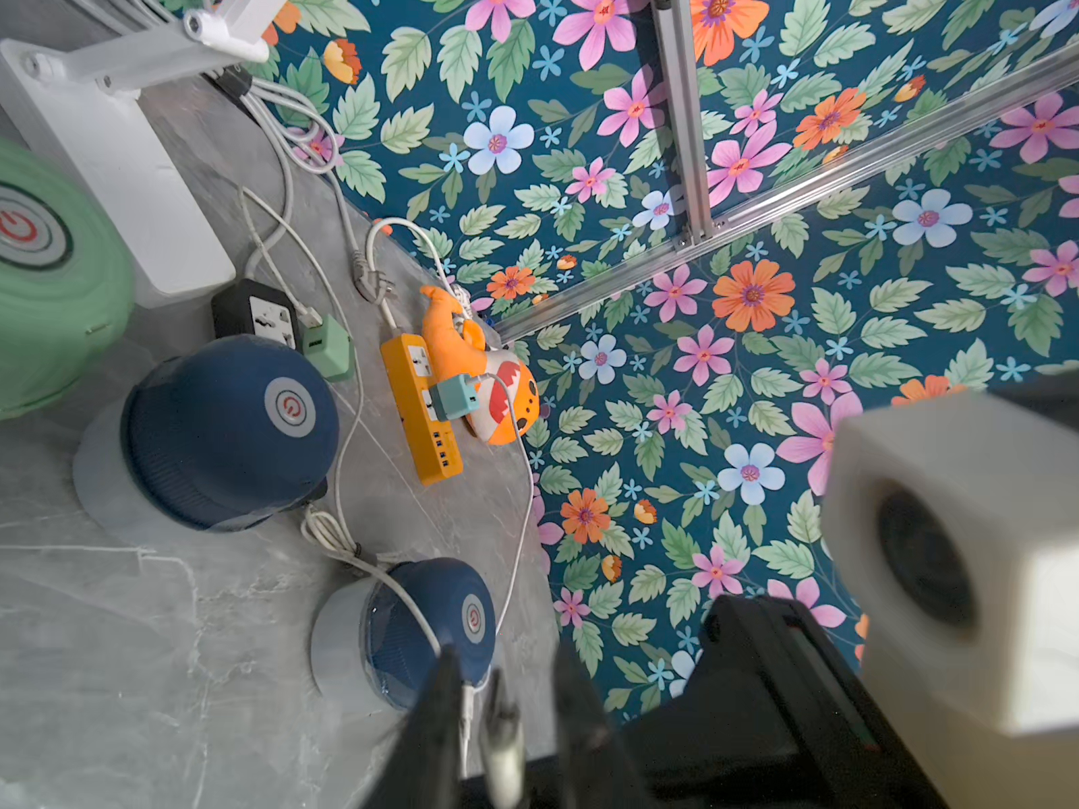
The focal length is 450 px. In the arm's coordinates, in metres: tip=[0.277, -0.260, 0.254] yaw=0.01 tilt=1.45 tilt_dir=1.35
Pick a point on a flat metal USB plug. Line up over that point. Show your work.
Flat metal USB plug: pixel (500, 728)
Spot straight below the gripper: (515, 663)
Offset right in the image ≈ 0.002 m
Offset up in the image ≈ -0.010 m
Image right, in the arm's axes = (cos(yaw), sin(yaw)) = (cos(0.01), sin(0.01)) = (1.000, 0.010)
Image up, in the arm's axes = (-sin(yaw), cos(yaw)) = (-0.010, 1.000)
Move = offset right · image right + offset up · image up = 0.002 · (1.000, 0.010) + (-0.010) · (-0.010, 1.000) = (0.002, -0.010) m
Target = tip + move = (0.277, -0.260) + (0.002, -0.010) = (0.279, -0.270) m
Distance to move = √(0.002² + (-0.010)²) = 0.010 m
Lined up to begin with (within 0.02 m)? 0.010 < 0.02, so yes
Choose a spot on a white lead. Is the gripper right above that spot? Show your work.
White lead: pixel (401, 594)
Spot straight below the gripper: (515, 663)
Offset right in the image ≈ 0.117 m (as if seen from straight overhead; perspective puts the point's pixel left of the landing spot)
Offset up in the image ≈ 0.103 m
Image right, in the arm's axes = (cos(yaw), sin(yaw)) = (cos(0.01), sin(0.01)) = (1.000, 0.010)
Image up, in the arm's axes = (-sin(yaw), cos(yaw)) = (-0.010, 1.000)
Move = offset right · image right + offset up · image up = 0.117 · (1.000, 0.010) + 0.103 · (-0.010, 1.000) = (0.116, 0.104) m
Target = tip + move = (0.277, -0.260) + (0.116, 0.104) = (0.393, -0.156) m
Distance to move = √(0.116² + 0.104²) = 0.156 m
Lined up (within 0.02 m)? 0.156 ≥ 0.02, so no
